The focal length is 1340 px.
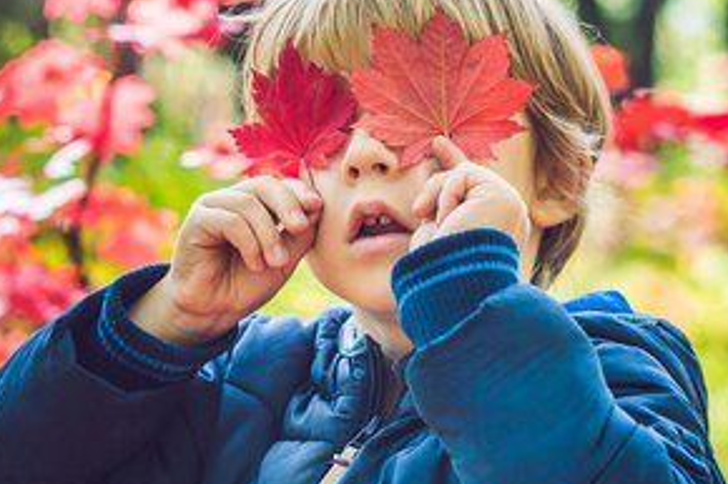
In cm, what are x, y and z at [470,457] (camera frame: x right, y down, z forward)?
(9, 18, 111)

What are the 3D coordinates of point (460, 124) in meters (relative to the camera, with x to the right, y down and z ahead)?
(0.09, -0.11, 1.23)

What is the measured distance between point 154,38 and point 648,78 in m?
9.42

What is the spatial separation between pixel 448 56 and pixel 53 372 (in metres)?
0.55

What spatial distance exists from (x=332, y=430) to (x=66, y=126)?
1.03 metres

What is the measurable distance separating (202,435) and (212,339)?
153 millimetres

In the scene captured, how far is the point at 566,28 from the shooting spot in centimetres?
159

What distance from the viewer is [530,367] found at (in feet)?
3.64

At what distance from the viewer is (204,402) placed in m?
1.57

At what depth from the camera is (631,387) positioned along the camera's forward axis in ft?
4.34

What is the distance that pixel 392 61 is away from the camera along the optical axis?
1213 millimetres

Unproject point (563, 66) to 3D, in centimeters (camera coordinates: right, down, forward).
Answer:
(23, -20, 156)

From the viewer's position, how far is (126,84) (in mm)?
2322

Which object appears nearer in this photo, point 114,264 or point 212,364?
point 212,364

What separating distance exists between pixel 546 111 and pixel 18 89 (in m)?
1.15

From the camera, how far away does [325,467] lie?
141 cm

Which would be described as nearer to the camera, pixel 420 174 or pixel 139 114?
pixel 420 174

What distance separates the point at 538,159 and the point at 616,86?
2.58 feet

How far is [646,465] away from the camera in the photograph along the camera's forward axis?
1.12 m

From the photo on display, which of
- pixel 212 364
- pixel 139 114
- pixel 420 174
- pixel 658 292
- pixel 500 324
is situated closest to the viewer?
pixel 500 324

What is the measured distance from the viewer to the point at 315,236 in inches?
55.5

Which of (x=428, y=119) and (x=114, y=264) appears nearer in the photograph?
(x=428, y=119)

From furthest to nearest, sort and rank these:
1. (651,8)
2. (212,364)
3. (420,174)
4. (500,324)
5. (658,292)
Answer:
(651,8), (658,292), (212,364), (420,174), (500,324)
